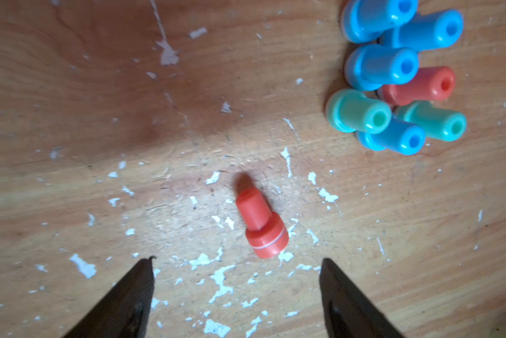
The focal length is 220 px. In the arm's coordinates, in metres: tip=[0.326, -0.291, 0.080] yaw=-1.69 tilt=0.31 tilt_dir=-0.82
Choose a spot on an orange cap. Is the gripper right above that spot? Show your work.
Orange cap: pixel (432, 85)
Going straight down, the gripper lands at: (216, 200)
Offset right in the image ≈ 0.116 m
Offset up in the image ≈ 0.071 m
Image right, in the arm's axes = (cos(yaw), sin(yaw)) = (cos(-1.69), sin(-1.69)) = (-0.119, -0.993)
Image up, in the arm's axes = (-sin(yaw), cos(yaw)) = (0.993, -0.119)
Move = offset right · image right + offset up · image up = 0.116 · (-0.119, -0.993) + 0.071 · (0.993, -0.119) = (0.057, -0.124) m
New position = tip + move = (0.326, -0.291) + (0.057, -0.124) = (0.383, -0.415) m
Distance to move = √(0.057² + (-0.124)²) = 0.136 m
Lined up (within 0.02 m)? 0.136 ≥ 0.02, so no
